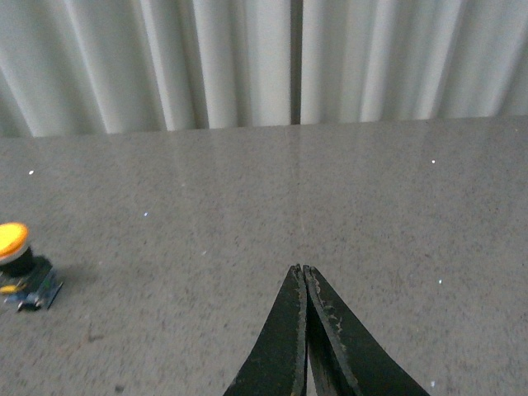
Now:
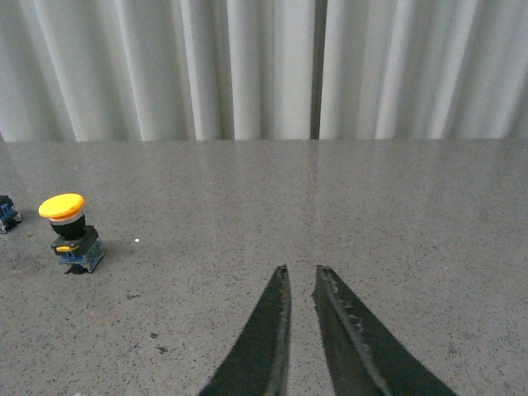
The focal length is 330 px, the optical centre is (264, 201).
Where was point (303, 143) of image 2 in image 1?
[283, 130]
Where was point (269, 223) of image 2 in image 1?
[247, 234]
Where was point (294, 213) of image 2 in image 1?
[275, 219]
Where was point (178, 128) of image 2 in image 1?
[147, 117]
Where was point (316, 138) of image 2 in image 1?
[297, 123]
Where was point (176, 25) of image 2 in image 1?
[134, 1]
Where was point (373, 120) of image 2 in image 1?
[357, 101]
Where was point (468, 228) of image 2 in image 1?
[461, 230]
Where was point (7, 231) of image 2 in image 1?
out of view
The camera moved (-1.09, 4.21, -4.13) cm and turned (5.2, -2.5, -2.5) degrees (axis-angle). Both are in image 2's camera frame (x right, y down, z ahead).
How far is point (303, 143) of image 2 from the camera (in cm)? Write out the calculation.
Same point in image 1: (283, 130)
Lens distortion: small
Without the rotation = (283, 130) rotated by (-5.2, 2.5, 2.5) degrees = (300, 162)
Parallax in y = 162 - 143 = 19 px
Pixels from centre = 162 - 201 = -39 px
Depth = (focal length × move down - pixels from centre × move ahead) / parallax = (330 × 4.21 - (-39) × (-4.13)) / 19 = (1389.3 - 161.07) / 19 = 1228.23 / 19 = 64.6 cm
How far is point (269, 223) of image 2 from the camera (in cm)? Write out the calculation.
Same point in image 1: (247, 234)
Lens distortion: small
Without the rotation = (247, 234) rotated by (-5.2, 2.5, 2.5) degrees = (259, 264)
Parallax in y = 264 - 223 = 41 px
Pixels from centre = 264 - 201 = 63 px
Depth = (focal length × move down - pixels from centre × move ahead) / parallax = (330 × 4.21 - 63 × (-4.13)) / 41 = (1389.3 - (-260.19)) / 41 = 1649.49 / 41 = 40.2 cm
